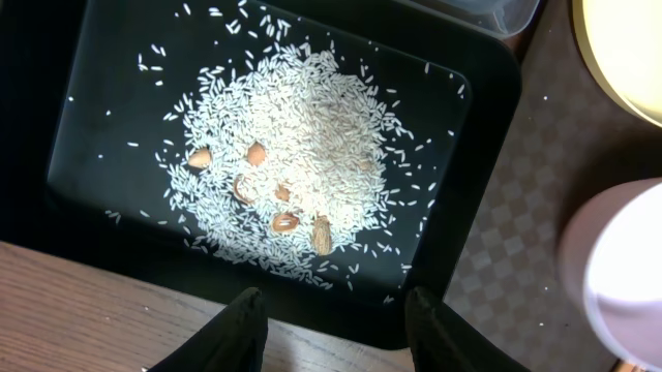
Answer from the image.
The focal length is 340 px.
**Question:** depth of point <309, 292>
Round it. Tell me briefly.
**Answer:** 23cm or so.

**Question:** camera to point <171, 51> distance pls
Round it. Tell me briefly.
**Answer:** Close to 21cm.

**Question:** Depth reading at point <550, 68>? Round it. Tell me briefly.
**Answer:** I'd estimate 22cm.

